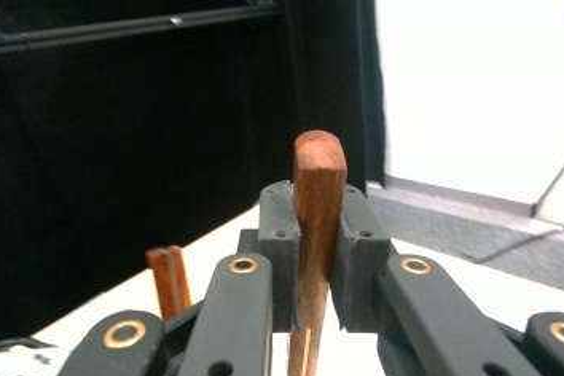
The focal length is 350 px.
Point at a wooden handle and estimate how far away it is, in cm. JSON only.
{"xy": [164, 258], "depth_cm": 25.0}
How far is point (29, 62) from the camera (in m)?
0.867
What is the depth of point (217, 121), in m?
1.337
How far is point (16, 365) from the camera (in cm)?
28.6
